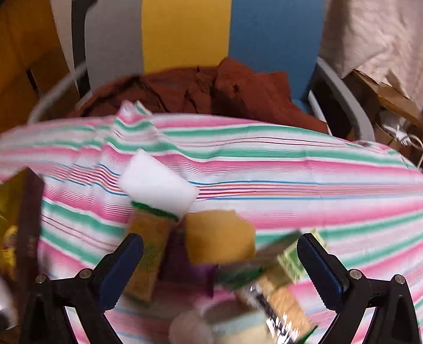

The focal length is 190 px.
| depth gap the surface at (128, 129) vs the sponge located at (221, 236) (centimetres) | 15.2 |
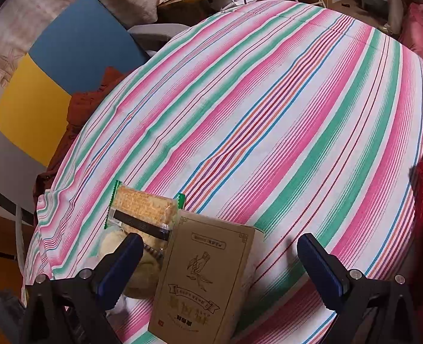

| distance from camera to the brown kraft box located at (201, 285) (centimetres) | 9.3 |
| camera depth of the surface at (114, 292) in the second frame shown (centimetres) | 6.5 |
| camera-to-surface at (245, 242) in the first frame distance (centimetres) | 15.2 |
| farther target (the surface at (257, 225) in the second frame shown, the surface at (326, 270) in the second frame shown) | surface at (257, 225) in the second frame shown |
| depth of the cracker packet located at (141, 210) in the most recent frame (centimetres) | 17.1 |
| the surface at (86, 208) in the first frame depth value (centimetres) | 21.2 |
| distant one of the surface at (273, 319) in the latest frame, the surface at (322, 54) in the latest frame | surface at (322, 54) in the latest frame |
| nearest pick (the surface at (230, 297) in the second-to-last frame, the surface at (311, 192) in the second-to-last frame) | surface at (230, 297) in the second-to-last frame |
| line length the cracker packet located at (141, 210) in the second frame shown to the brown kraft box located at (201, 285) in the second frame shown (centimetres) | 10.4 |
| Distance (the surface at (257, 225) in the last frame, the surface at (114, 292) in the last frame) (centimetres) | 11.4 |
